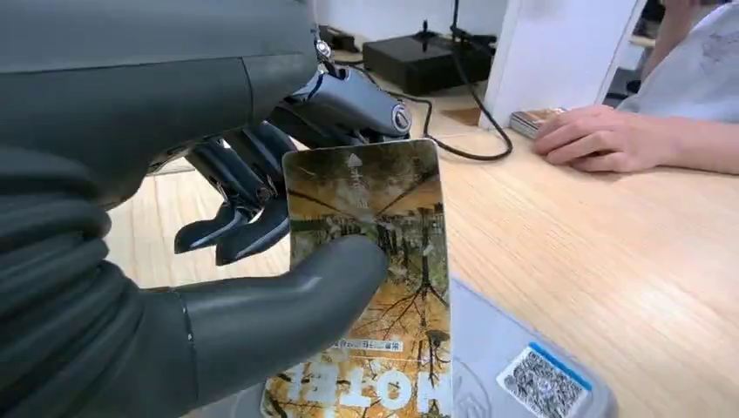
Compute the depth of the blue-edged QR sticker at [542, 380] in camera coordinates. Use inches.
Maybe 4.7in.
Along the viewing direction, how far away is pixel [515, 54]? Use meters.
Looks like 0.351m.
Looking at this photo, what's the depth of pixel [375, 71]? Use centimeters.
The depth is 52.4cm.
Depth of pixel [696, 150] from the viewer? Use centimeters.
That's 33.4cm.
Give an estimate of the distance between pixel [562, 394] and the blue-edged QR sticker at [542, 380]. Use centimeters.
About 0.7cm, straight-line.
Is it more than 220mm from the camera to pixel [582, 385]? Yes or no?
no
